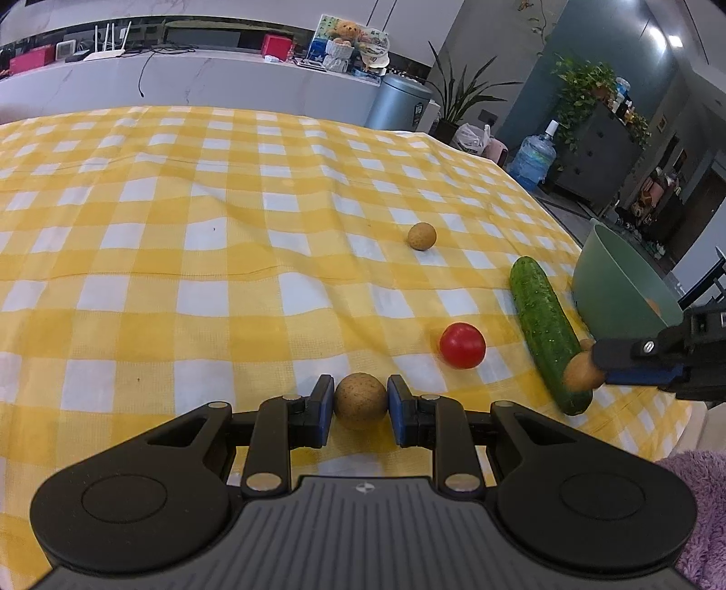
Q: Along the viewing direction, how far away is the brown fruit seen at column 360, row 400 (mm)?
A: 134 millimeters
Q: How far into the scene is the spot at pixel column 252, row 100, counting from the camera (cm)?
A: 129.0 centimeters
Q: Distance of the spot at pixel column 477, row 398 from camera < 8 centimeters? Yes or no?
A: no
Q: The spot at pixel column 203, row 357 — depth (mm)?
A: 155 millimeters
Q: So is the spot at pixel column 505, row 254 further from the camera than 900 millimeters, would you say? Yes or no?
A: no
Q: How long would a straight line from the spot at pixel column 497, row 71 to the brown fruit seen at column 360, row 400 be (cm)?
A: 241.6 centimeters
